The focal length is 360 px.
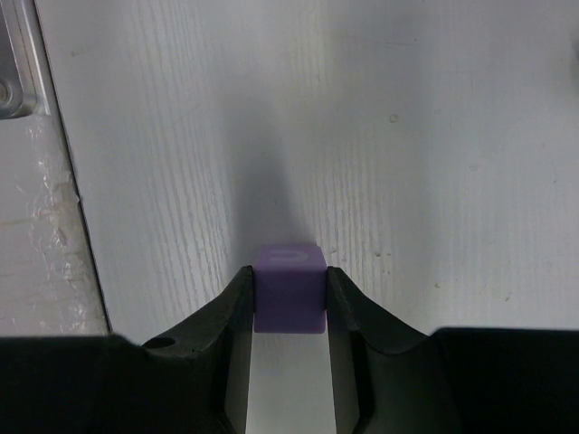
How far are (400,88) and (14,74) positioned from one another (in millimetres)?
156

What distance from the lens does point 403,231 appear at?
0.17 metres

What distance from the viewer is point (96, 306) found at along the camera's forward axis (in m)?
0.16

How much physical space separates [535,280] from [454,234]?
0.05 meters

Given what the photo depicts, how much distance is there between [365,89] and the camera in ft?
0.51

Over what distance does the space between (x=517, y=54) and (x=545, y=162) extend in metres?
0.05

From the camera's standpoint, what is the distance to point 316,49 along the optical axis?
151 mm

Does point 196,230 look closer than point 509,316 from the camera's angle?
Yes

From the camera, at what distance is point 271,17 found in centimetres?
14.9

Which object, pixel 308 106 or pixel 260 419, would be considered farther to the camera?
pixel 260 419

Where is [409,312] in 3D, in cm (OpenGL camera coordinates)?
(5.7, -4.5, -17.9)

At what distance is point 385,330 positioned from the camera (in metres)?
0.08

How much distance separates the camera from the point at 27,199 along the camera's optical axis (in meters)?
0.15

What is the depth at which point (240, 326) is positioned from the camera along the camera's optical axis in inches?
3.30

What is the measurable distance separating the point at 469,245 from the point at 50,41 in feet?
0.68

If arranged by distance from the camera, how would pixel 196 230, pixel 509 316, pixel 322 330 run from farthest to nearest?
pixel 509 316, pixel 196 230, pixel 322 330

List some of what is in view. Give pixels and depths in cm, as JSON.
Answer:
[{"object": "purple block", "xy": [289, 287], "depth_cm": 13.6}]

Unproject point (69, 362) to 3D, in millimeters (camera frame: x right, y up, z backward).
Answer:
(-21, -13, -33)
